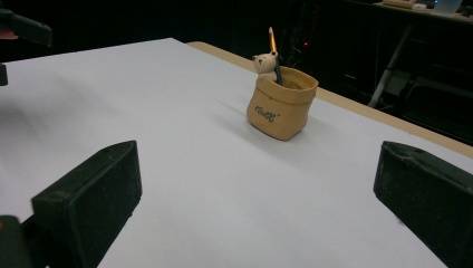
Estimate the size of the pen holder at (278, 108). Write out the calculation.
Physical span ≈ 10.0 cm
Opposite edges: (269, 135), (293, 69)
Span in pixels = √((293 - 269)² + (135 - 69)²) = 70 px
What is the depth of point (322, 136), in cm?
34.7
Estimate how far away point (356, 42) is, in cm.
185.5
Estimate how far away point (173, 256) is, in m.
0.192
